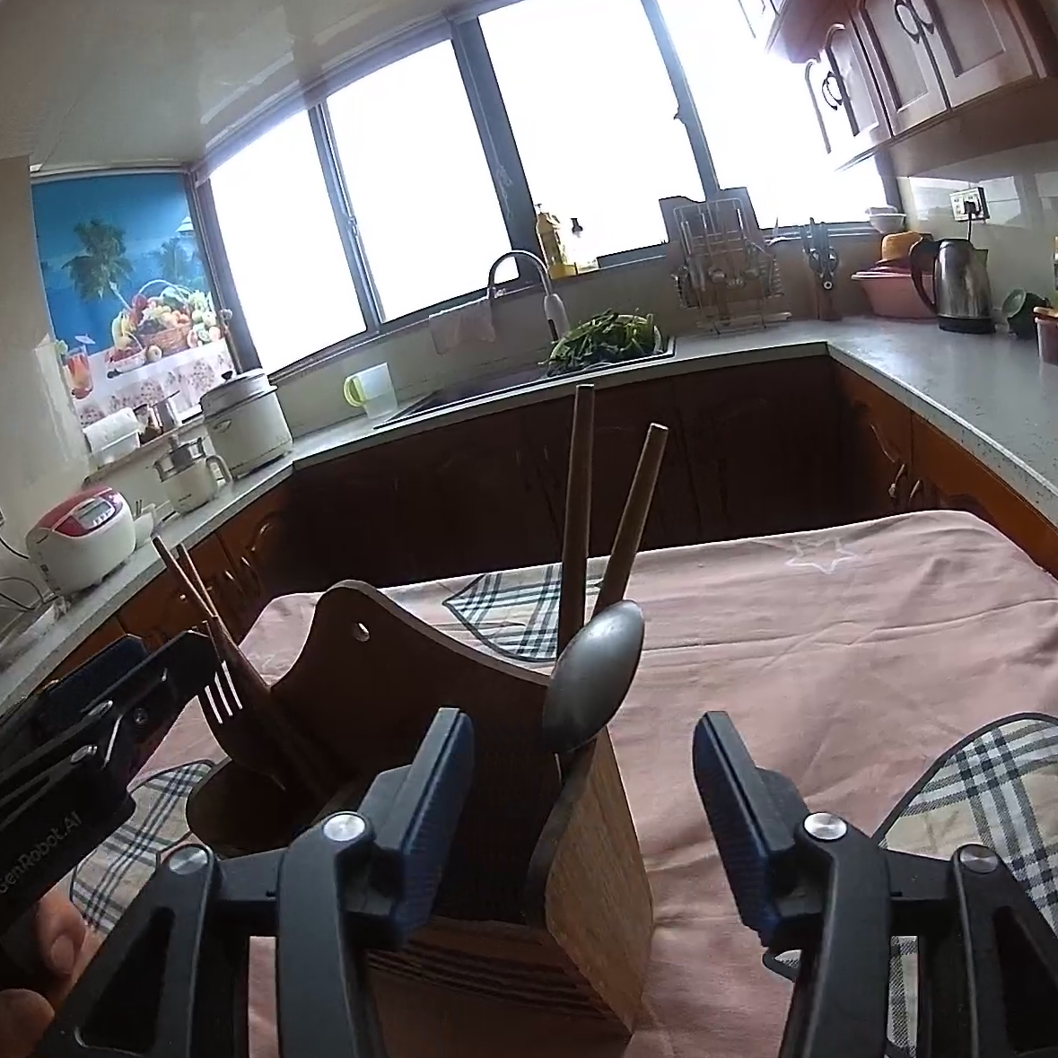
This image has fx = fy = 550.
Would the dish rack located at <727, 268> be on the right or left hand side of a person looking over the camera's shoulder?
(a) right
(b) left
(a)
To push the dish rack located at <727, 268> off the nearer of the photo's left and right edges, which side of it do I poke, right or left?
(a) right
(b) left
(b)
